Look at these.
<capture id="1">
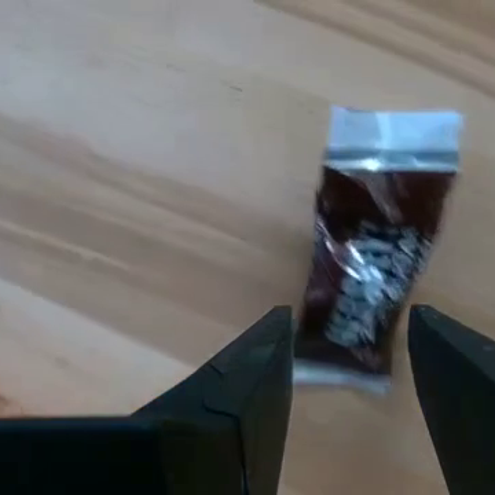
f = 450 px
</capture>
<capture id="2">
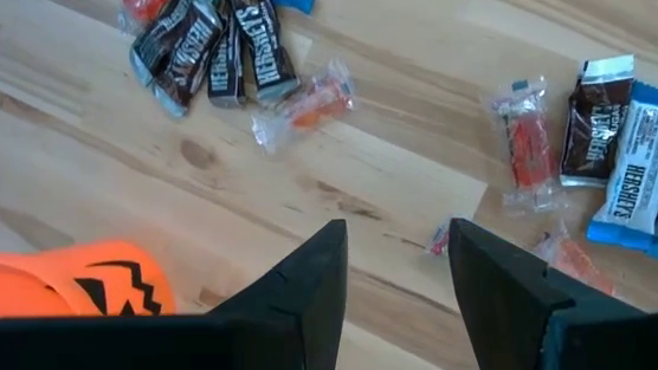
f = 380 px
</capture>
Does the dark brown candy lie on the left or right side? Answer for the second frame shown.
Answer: right
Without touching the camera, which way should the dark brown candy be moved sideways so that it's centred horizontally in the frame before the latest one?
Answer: left
